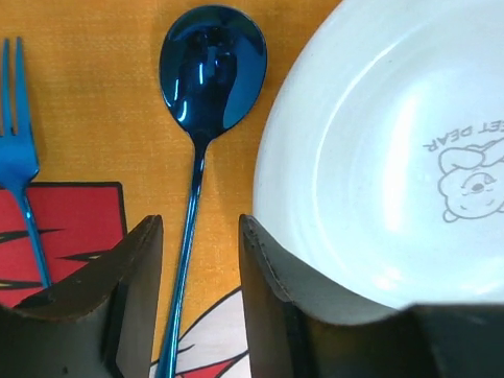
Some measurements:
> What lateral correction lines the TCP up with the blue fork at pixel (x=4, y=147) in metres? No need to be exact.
Left: 0.08 metres.
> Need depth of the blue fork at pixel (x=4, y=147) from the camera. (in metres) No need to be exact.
Around 0.16 metres.
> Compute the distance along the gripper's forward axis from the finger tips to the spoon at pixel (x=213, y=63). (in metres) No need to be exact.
Around 0.04 metres.
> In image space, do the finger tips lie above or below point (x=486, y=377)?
Above.
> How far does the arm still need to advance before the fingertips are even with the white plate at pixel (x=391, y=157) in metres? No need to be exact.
Around 0.03 metres.
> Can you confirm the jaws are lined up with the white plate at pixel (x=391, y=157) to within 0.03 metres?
No.
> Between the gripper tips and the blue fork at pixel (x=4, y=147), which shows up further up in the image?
The blue fork at pixel (x=4, y=147).
